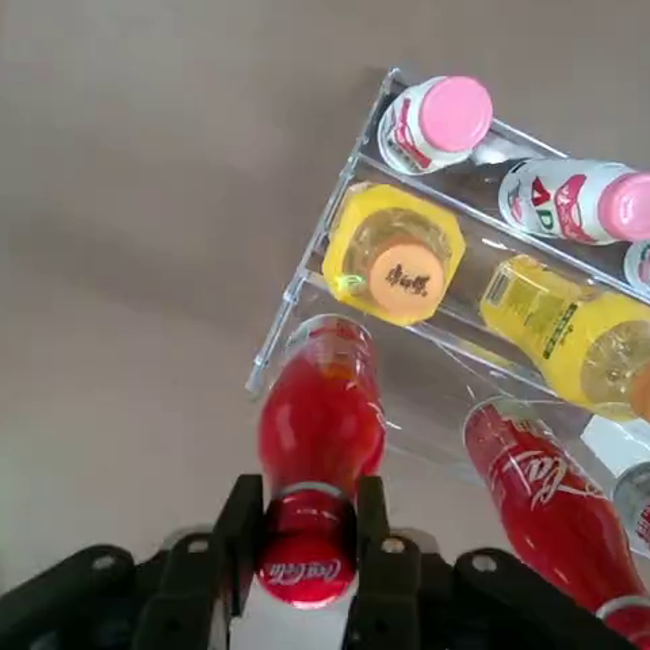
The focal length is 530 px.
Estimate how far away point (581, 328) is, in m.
0.26
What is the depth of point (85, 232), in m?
0.51
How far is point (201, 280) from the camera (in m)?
0.52
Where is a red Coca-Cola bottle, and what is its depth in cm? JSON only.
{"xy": [320, 423], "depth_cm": 18.1}
